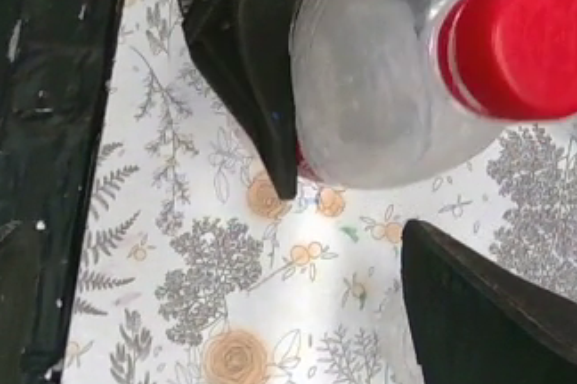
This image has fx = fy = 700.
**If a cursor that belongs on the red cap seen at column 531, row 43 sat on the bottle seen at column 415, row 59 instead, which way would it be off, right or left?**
left

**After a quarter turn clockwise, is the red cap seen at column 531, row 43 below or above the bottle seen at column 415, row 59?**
below

